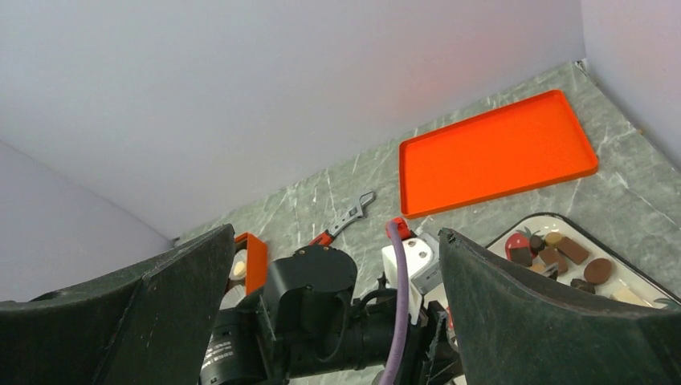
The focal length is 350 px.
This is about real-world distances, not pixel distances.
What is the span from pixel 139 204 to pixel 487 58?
967 millimetres

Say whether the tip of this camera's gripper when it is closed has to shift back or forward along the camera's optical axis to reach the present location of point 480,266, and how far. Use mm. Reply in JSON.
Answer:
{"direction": "back", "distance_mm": 48}

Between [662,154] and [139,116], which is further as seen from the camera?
[139,116]

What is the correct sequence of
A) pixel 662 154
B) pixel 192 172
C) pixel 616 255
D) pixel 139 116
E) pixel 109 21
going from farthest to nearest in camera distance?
1. pixel 192 172
2. pixel 139 116
3. pixel 109 21
4. pixel 662 154
5. pixel 616 255

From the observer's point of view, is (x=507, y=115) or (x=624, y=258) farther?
(x=507, y=115)

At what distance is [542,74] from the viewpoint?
692 millimetres

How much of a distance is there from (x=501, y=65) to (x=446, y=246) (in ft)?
2.208

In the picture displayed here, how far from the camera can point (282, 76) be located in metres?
0.708

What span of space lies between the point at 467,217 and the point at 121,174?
856 millimetres

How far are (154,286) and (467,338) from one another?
94 mm

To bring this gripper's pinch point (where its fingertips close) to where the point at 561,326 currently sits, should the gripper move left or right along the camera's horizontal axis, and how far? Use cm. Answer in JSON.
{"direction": "right", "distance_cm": 4.5}

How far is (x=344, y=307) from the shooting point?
27.1 cm

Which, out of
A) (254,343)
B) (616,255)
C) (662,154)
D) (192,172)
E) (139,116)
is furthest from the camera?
(192,172)

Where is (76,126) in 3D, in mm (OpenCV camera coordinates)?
(-622, -149, 793)

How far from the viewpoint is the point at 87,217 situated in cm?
90.7

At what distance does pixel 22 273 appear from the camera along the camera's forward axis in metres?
0.745

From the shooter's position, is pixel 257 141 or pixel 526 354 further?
pixel 257 141

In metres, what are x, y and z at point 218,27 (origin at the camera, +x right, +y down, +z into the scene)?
(-0.236, -0.302, 0.638)

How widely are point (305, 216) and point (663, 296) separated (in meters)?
0.622

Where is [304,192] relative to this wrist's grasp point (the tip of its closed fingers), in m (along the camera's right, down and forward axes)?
(-0.099, -0.014, 0.716)

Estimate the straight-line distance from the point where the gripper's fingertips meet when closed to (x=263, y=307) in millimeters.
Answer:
185

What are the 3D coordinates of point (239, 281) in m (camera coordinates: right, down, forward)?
(-0.235, 0.198, 0.764)

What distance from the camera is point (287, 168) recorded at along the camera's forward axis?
884 mm

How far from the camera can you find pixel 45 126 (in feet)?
2.600

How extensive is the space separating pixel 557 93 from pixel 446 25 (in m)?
0.241

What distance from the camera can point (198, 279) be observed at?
0.373 feet

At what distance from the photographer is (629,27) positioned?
49.6 cm
